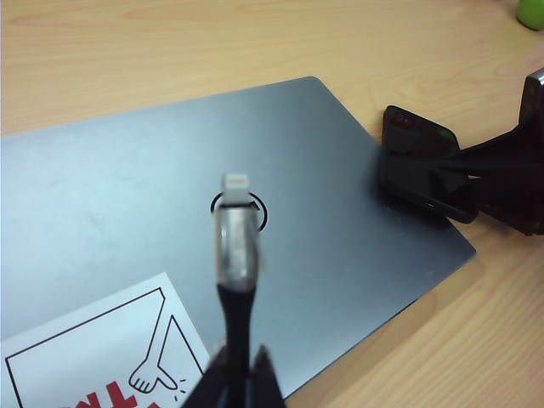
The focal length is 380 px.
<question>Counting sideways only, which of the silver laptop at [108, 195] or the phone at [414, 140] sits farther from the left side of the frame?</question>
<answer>the phone</answer>
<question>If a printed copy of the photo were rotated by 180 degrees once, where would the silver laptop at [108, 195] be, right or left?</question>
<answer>right</answer>
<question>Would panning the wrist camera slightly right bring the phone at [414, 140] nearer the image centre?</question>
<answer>yes</answer>
